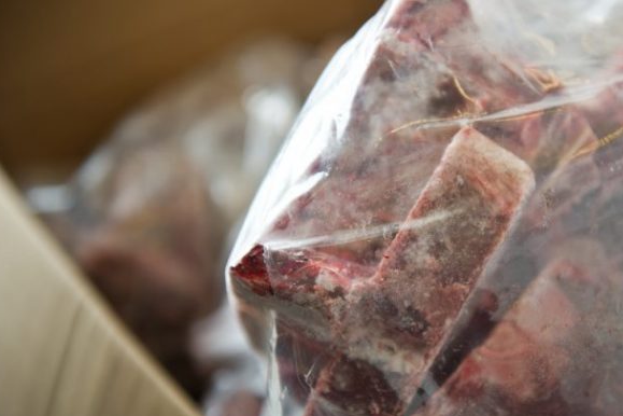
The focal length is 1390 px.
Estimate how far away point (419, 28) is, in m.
0.502
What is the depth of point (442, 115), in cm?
49.8
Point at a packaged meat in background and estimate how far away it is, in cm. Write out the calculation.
Position in the image: (178, 195)
Endpoints: (119, 315), (255, 43)
Apparent size = sqrt((255 - 119)^2 + (315 - 43)^2) = 304 px
Physical size ≈ 18.0 cm
Depth = focal length * physical size / apparent size = 1390 * 18.0 / 304 = 82.3 cm
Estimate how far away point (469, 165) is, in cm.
48.5
